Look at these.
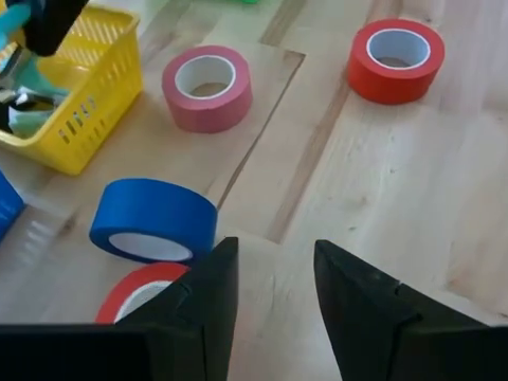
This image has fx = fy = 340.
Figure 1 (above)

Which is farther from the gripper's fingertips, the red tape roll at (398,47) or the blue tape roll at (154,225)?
red tape roll
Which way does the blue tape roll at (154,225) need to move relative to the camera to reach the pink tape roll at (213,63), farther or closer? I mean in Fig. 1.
farther
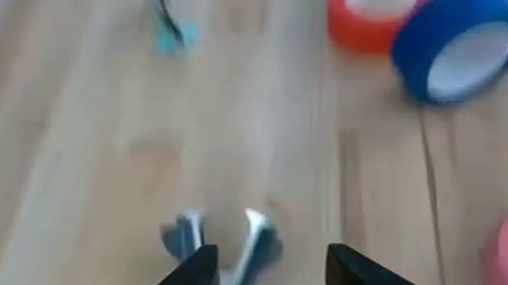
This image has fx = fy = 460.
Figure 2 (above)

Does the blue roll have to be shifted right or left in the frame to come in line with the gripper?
left
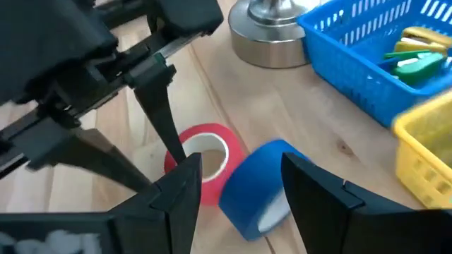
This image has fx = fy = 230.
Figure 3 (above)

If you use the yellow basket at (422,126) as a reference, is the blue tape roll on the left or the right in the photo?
left
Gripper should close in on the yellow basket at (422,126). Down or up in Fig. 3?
up
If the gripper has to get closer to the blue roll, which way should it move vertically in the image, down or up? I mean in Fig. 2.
up
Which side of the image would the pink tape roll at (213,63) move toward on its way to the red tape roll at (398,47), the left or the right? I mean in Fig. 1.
right
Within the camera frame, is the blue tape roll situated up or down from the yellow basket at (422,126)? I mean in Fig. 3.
down
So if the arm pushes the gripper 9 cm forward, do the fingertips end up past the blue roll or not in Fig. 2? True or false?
false
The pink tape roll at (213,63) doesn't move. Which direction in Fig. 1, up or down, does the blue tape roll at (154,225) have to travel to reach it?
up
